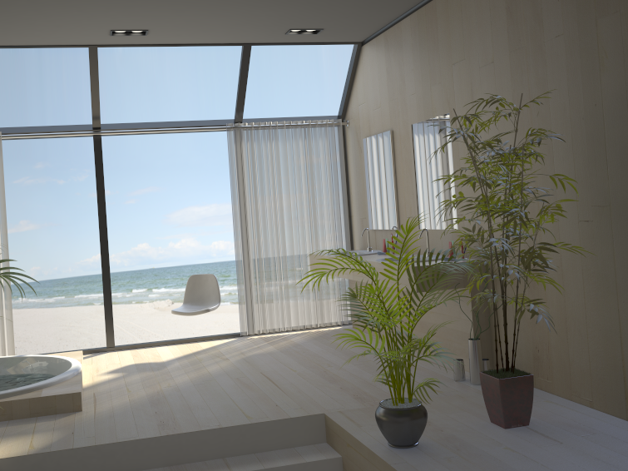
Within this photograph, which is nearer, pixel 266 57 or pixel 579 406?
pixel 579 406

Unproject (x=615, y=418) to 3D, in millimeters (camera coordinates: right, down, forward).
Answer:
(1567, 953, 3994)

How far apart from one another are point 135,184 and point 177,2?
12223 mm

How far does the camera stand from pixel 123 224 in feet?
55.4

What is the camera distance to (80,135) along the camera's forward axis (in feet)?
21.9

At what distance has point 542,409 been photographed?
4233 mm

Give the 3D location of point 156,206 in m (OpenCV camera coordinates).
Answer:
(-3.69, -0.67, 17.08)

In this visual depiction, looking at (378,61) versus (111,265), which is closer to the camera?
(378,61)

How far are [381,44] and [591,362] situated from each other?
347 centimetres

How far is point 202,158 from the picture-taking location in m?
17.3

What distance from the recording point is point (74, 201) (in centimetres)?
1654

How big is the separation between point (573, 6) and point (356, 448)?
264cm

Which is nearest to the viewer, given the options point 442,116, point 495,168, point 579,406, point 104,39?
point 495,168

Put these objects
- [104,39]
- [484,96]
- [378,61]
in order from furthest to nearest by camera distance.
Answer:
[378,61] > [104,39] > [484,96]

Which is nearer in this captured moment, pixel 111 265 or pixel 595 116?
pixel 595 116

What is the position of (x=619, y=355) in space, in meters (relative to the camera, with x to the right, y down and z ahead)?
(1.58, 0.62, 3.96)

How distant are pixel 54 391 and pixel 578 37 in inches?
152

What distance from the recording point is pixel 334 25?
621cm

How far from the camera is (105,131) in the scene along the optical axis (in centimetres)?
675

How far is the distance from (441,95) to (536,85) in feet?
3.94

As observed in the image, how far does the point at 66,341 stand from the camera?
1649 cm

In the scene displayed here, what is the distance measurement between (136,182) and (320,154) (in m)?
10.4

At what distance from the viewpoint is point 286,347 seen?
6593 mm
